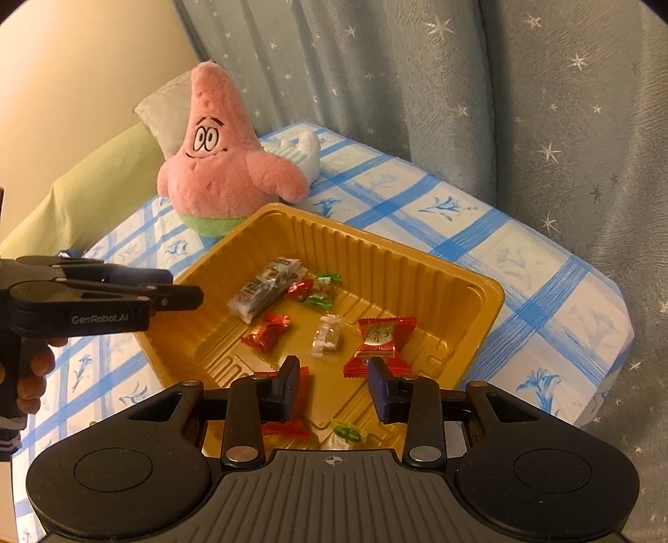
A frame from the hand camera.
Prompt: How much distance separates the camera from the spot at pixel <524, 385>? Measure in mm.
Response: The depth is 210mm.

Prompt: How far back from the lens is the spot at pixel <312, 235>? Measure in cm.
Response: I'd say 31.4cm.

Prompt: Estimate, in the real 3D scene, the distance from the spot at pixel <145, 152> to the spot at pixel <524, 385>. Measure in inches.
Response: Approximately 61.2in.

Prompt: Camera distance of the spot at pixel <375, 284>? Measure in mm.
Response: Roughly 285mm from the viewpoint.

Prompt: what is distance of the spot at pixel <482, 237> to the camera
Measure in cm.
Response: Roughly 32.6cm.

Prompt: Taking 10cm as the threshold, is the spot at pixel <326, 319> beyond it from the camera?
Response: yes

